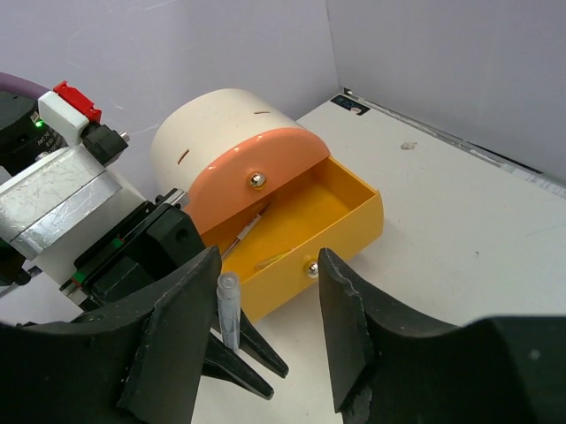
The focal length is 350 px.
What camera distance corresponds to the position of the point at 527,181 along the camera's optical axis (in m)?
0.567

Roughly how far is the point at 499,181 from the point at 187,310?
624mm

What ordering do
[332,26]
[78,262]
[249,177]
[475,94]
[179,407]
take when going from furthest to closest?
[332,26] → [475,94] → [249,177] → [78,262] → [179,407]

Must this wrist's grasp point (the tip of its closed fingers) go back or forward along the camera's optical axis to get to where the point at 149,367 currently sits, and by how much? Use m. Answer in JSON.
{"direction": "back", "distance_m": 0.080}

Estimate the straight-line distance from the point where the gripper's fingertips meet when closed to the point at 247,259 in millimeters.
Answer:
344

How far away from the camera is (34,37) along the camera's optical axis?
1.718ft

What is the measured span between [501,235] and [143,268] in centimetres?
51.9

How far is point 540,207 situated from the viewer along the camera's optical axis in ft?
1.731

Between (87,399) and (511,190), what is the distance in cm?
65.1

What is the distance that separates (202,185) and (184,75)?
38.8 centimetres

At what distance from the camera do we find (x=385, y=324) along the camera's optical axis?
2.72 inches

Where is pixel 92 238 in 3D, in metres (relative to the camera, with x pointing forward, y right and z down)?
(0.171, -0.095, 0.010)

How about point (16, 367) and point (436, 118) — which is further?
point (436, 118)

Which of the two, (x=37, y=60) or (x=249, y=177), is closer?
(x=249, y=177)

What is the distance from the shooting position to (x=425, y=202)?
0.587 meters

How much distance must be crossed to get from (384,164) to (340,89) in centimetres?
33.7

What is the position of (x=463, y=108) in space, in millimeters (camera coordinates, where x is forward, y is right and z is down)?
(637, 335, -203)

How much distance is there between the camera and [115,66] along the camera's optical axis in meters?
0.603

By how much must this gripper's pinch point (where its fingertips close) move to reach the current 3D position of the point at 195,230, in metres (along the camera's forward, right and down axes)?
(0.040, -0.042, -0.009)

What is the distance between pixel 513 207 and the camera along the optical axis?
0.539 metres

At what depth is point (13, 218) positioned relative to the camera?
0.116 meters

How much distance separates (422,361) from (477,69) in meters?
0.664

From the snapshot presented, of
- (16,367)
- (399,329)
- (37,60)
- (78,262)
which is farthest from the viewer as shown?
(37,60)

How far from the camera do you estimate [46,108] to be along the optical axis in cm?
13.6

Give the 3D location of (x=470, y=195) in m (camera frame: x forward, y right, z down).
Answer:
(0.574, 0.312, -0.036)

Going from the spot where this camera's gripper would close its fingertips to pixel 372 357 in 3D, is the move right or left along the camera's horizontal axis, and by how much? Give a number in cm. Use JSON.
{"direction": "right", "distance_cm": 2.2}

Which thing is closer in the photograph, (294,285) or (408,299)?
(294,285)
